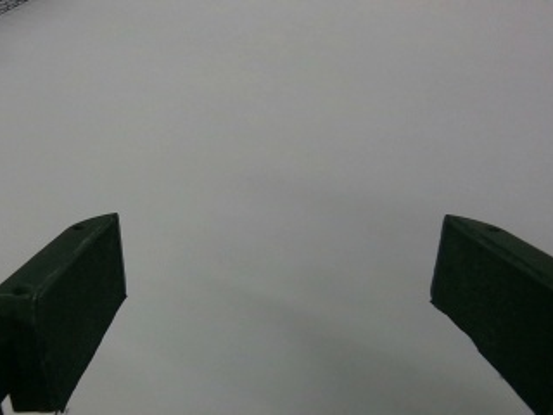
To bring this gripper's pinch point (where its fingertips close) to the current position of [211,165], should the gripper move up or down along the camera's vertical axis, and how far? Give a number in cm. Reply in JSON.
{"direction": "up", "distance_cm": 3.0}

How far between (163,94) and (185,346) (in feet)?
0.578

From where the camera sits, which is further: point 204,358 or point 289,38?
point 289,38

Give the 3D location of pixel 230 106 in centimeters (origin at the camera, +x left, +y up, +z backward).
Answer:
(3.0, 6.4, -23.8)

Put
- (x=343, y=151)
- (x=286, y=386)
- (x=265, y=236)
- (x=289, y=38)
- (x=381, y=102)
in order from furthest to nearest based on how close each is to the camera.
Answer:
1. (x=289, y=38)
2. (x=381, y=102)
3. (x=343, y=151)
4. (x=265, y=236)
5. (x=286, y=386)

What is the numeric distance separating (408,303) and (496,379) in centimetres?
3.5

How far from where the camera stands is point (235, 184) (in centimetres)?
19.4

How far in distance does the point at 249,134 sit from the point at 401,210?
3.73 inches

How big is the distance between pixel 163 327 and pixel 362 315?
0.253 ft

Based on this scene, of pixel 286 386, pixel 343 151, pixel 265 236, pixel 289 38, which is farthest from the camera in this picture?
pixel 289 38

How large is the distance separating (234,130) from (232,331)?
123 mm

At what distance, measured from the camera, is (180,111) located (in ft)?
0.777

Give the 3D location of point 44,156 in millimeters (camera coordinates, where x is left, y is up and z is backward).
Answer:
(140, 31, -214)

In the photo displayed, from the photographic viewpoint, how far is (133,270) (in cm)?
16.1

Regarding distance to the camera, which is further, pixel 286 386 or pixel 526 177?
pixel 526 177

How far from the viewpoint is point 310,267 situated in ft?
0.527

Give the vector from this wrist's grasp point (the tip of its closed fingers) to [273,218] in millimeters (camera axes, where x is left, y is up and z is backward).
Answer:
(1, 1, -66)

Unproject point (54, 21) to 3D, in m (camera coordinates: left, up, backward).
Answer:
(0.214, 0.179, -0.342)

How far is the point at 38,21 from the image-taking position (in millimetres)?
344

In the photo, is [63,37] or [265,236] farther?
[63,37]

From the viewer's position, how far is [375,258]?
16.2cm

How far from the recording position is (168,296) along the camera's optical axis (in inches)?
6.01

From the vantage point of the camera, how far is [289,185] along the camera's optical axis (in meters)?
0.192

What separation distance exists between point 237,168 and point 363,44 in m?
0.153

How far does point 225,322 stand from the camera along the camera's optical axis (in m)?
0.145

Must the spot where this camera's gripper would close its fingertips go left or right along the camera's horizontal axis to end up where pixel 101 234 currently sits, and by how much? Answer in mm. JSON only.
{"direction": "left", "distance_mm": 37}

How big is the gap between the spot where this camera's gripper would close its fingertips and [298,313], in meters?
0.050
